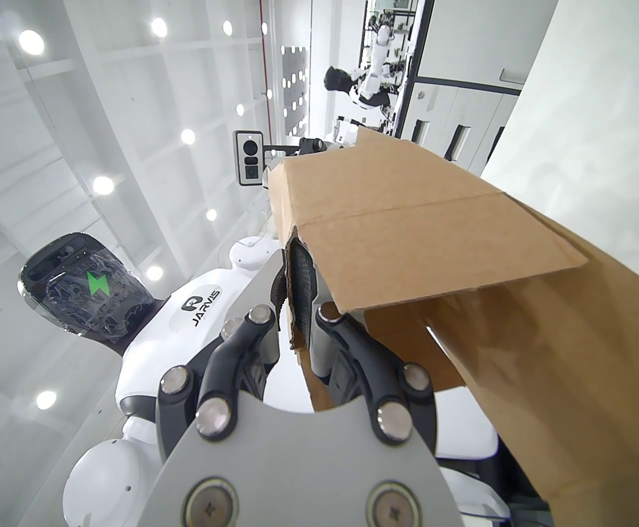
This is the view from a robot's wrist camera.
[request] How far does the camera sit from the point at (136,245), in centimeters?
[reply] 409.8 cm.
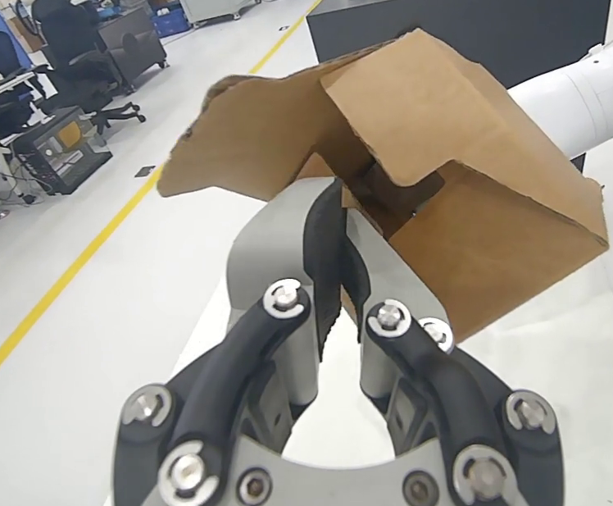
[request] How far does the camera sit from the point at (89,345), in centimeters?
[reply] 165.0 cm.
